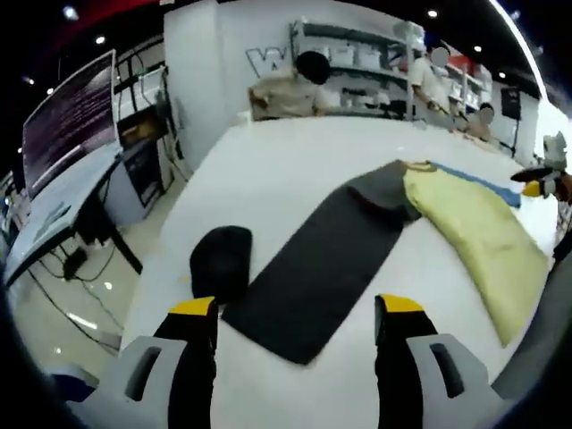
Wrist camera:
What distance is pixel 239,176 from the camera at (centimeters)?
Around 38.2 cm.
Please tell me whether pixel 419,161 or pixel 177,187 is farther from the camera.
Pixel 177,187 sits farther back.
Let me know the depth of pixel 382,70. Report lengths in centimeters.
Close to 162.7 cm.
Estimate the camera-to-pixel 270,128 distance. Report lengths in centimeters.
About 76.1 cm from the camera.
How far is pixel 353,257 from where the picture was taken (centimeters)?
About 19.7 cm from the camera.
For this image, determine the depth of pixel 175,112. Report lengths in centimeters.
The camera is 168.2 cm from pixel 175,112.
